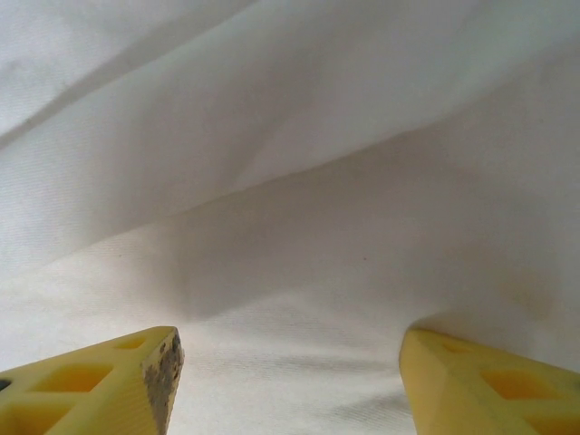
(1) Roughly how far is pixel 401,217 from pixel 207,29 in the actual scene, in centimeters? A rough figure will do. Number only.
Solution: 6
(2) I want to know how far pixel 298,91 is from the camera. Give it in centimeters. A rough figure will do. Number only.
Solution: 8
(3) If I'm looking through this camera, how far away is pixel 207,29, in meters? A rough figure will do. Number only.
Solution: 0.08
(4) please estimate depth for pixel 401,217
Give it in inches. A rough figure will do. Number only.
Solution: 3
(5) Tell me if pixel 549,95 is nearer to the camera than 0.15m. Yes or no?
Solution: Yes.
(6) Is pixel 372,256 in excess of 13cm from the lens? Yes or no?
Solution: No.
